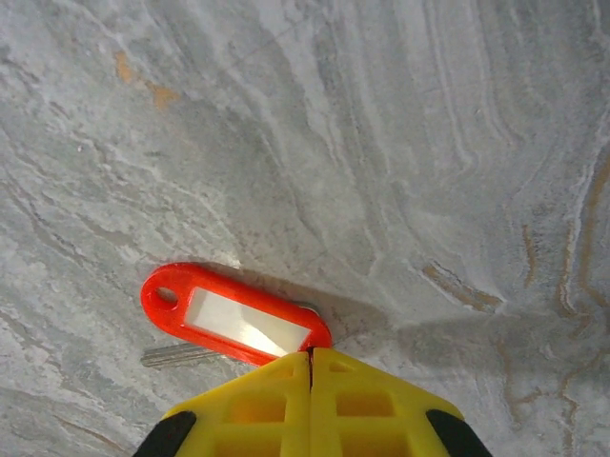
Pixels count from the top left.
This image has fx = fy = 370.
**Question:** Could you tell me how far apart the keys seen at 229,319 and the silvery blade seen at 176,356 really are?
**Answer:** It comes to 2.4 cm.

**Question:** Estimate how far from the lens the silvery blade seen at 176,356 is.
**Answer:** That's 10.4 cm.

**Question:** How far is the keys seen at 229,319 from me, looking through this camera?
**Answer:** Approximately 9.4 cm.

